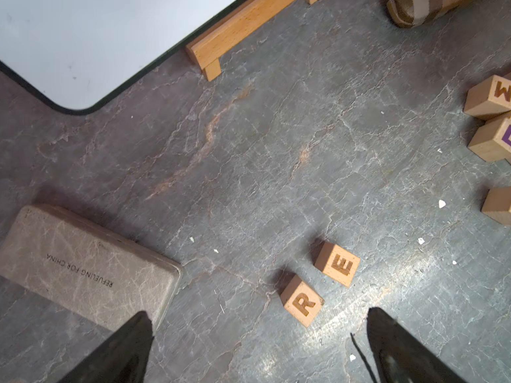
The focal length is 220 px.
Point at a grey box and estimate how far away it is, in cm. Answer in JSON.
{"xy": [71, 261], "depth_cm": 20.9}
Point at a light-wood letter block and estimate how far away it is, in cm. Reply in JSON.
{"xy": [337, 262], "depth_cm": 22.2}
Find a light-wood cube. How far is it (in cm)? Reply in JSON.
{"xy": [302, 301], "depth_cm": 21.7}
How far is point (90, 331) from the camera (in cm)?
23.6
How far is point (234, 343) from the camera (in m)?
0.239
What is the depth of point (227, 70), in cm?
27.0
